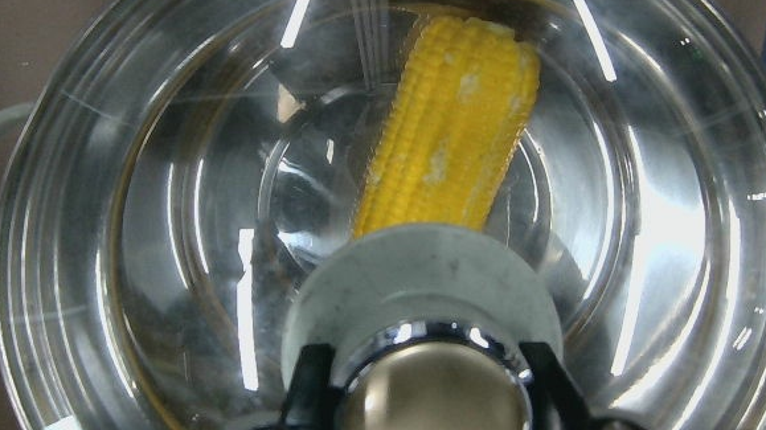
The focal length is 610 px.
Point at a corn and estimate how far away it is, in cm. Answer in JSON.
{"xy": [457, 122], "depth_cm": 21.9}
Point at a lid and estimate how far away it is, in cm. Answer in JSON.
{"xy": [185, 175], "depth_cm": 24.4}
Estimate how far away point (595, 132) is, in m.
0.257
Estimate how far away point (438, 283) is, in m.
0.146
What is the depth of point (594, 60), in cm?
21.5
